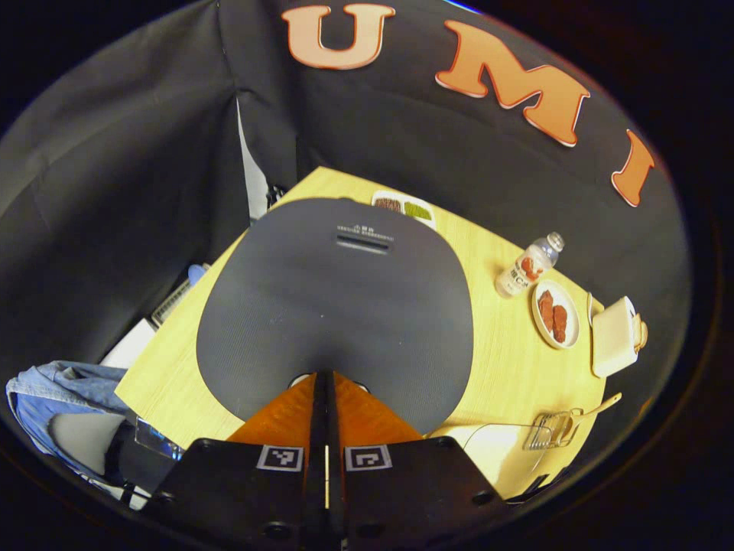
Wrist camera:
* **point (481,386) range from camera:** 14.2 inches
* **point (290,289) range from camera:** 6.6 inches
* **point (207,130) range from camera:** 20.4 inches
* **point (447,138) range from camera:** 18.5 inches
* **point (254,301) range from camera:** 6.1 inches
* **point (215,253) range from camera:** 35.7 inches
